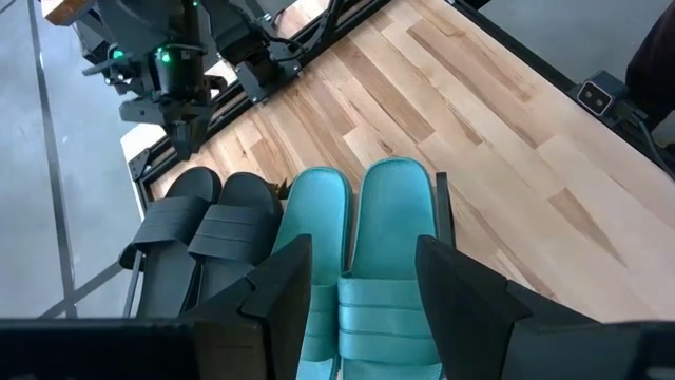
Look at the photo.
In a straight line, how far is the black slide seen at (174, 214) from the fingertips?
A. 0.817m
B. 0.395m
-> B.
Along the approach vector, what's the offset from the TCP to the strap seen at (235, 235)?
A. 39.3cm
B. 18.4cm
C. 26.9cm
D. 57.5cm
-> C.
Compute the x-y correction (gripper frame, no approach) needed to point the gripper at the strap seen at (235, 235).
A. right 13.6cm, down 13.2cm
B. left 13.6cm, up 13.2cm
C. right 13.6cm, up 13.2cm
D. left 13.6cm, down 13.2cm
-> D.
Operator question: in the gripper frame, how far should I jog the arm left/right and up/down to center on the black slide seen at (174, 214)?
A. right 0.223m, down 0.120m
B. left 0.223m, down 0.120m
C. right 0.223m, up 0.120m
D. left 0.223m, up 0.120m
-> B.
